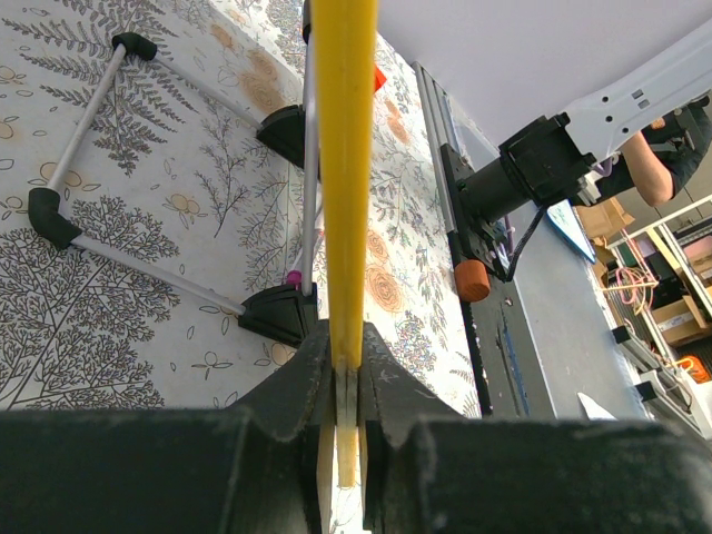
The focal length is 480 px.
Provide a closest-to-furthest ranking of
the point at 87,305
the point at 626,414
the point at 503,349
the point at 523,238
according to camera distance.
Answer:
the point at 87,305 < the point at 503,349 < the point at 523,238 < the point at 626,414

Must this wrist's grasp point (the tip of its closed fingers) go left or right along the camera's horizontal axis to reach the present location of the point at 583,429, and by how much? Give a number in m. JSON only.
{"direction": "right", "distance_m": 0.019}

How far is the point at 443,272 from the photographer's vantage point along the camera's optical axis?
452 mm

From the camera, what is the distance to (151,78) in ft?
0.924

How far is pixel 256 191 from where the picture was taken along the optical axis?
0.990 feet

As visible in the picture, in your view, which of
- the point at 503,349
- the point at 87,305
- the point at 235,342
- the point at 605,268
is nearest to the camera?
the point at 87,305

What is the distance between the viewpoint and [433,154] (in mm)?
605

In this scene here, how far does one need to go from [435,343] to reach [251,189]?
18.4 centimetres

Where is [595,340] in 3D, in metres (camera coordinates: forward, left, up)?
(0.746, -0.375, -0.116)

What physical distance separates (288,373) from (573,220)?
3.525 ft

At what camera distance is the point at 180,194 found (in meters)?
0.253

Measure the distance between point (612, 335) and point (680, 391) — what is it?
24.5 centimetres

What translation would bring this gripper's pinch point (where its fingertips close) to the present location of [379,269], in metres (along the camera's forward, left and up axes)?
(0.218, -0.021, 0.018)

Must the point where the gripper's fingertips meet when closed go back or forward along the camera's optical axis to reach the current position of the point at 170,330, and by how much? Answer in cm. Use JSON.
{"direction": "forward", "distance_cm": 6.0}

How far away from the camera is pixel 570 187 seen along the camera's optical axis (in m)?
0.501

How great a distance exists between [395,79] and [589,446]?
670 millimetres

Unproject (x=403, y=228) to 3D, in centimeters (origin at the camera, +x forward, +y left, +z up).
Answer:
(43.4, -4.2, 3.5)

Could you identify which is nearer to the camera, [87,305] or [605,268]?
[87,305]

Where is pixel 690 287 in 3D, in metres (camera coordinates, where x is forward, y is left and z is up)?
(3.645, -2.561, -0.158)

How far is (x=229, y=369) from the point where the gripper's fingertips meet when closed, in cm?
9.5

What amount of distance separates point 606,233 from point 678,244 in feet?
3.373

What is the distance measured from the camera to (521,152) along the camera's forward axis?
0.505 meters

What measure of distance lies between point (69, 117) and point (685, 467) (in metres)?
0.263

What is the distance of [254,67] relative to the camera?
0.380m

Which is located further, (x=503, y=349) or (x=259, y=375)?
(x=503, y=349)

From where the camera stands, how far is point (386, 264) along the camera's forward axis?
1.243 ft
